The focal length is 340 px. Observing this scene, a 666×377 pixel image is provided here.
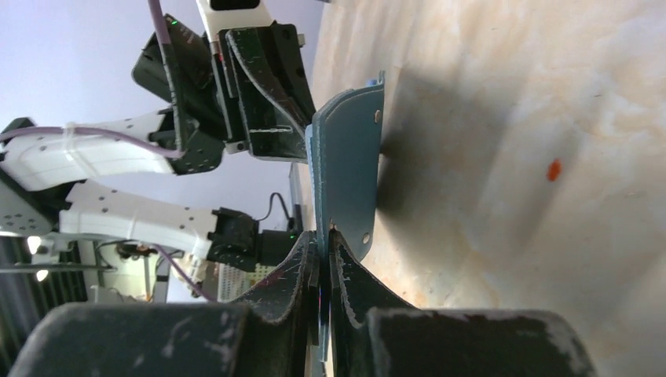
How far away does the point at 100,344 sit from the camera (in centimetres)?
3.1

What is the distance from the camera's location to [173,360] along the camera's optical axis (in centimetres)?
3.1

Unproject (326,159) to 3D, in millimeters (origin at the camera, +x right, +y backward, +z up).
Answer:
(-3, -130, 12)

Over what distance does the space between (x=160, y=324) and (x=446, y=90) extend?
0.181 metres

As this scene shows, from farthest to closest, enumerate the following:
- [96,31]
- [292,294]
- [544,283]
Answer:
[96,31]
[544,283]
[292,294]

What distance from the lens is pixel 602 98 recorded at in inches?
3.83

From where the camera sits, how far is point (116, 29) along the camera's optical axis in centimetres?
63.7

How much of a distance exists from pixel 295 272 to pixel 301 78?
0.205 meters

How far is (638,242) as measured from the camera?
85mm

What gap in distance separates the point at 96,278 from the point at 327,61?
4917 millimetres

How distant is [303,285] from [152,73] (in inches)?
12.27

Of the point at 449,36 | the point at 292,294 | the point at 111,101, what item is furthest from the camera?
the point at 111,101

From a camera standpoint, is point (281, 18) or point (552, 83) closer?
point (552, 83)

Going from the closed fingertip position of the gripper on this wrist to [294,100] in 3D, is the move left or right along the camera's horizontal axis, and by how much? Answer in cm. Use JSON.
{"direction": "left", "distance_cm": 2.5}

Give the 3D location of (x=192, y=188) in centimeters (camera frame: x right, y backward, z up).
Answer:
(-34.6, -83.6, 0.7)

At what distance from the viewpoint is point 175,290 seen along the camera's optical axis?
0.913 m

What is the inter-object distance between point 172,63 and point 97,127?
0.499 ft

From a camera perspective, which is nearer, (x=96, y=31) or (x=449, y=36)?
(x=449, y=36)

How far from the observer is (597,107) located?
0.098m

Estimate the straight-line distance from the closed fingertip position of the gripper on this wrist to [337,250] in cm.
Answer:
3.5

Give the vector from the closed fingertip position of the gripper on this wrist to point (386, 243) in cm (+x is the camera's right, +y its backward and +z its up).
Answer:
(4.1, -9.2, -1.7)

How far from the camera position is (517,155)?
5.01 inches

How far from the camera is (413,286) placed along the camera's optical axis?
0.196 metres

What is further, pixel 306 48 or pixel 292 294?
pixel 306 48

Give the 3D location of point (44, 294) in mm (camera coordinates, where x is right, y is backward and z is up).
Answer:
(-3084, -3581, -1103)

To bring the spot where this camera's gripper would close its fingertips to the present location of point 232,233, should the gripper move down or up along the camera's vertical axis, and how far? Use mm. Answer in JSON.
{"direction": "down", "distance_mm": 46}

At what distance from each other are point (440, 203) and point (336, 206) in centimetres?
6.1
